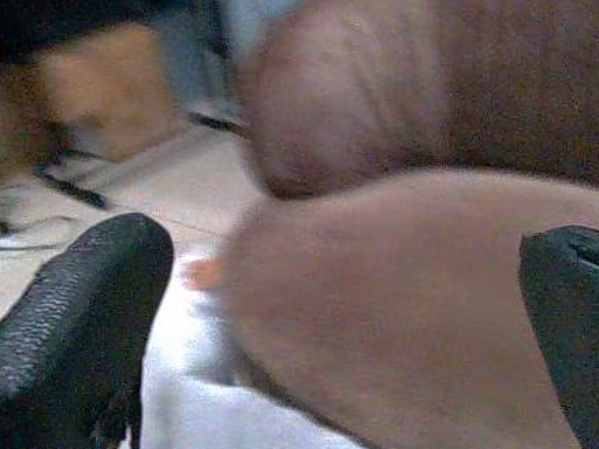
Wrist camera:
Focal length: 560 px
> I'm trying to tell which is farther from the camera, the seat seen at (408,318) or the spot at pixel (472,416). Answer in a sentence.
The seat seen at (408,318) is deeper.
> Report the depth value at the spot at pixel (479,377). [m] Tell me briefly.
Roughly 0.513 m from the viewpoint.
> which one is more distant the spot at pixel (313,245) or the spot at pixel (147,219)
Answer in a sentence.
The spot at pixel (313,245) is deeper.
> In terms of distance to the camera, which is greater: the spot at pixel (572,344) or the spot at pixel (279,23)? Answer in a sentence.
That would be the spot at pixel (279,23).
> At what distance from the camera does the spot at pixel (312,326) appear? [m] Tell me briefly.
Roughly 0.610 m from the viewpoint.
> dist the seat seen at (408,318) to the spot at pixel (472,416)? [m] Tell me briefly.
Close to 0.118 m.
